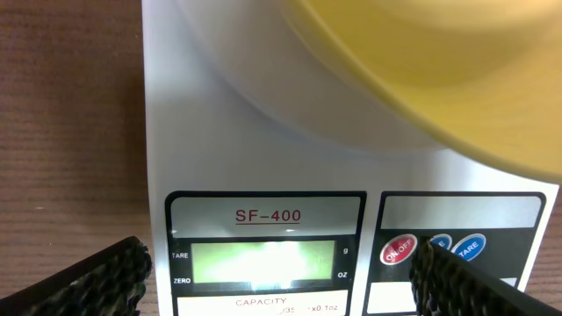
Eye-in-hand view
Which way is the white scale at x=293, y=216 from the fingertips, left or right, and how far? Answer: Right: 0.4cm
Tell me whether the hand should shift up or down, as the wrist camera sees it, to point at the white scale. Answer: Up
